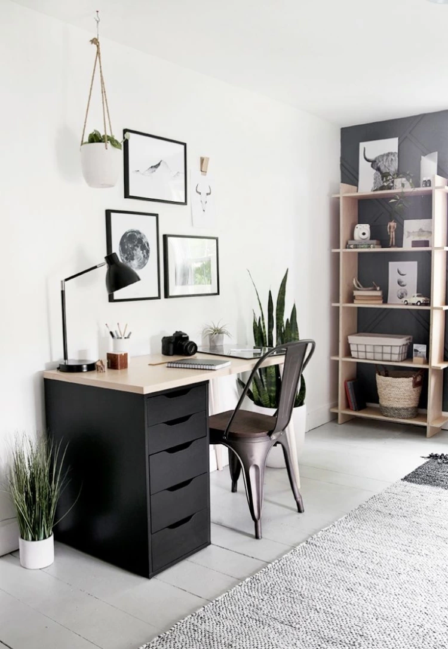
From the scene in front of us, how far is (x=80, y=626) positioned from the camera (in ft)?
6.77

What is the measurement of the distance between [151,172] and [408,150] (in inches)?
91.5

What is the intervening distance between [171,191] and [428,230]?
2.11 metres

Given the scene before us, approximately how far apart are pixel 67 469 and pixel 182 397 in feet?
2.13

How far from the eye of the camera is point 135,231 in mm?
3178

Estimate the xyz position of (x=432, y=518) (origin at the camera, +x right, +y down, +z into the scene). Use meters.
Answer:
(1.01, 0.94, 2.92)

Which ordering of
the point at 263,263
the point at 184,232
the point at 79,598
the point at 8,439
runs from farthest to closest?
the point at 263,263, the point at 184,232, the point at 8,439, the point at 79,598

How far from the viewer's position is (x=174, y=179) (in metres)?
3.40

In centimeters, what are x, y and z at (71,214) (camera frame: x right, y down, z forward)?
(-73, -52, 286)

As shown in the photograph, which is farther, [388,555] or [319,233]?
[319,233]

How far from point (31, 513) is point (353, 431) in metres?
2.75

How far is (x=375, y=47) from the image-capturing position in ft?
10.4

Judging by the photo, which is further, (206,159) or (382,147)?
(382,147)

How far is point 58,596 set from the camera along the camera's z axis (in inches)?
89.0

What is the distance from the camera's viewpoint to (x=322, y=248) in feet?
15.6

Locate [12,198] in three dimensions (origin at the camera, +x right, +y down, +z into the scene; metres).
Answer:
(-0.92, -0.55, 2.62)

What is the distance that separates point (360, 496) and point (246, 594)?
3.91 feet

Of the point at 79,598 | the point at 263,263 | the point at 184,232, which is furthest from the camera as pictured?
the point at 263,263

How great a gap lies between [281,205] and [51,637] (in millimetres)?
3116

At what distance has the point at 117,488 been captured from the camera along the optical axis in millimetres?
2463

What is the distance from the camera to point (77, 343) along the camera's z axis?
2916 millimetres

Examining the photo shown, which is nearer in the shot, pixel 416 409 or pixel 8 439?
pixel 8 439

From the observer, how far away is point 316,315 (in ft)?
15.4
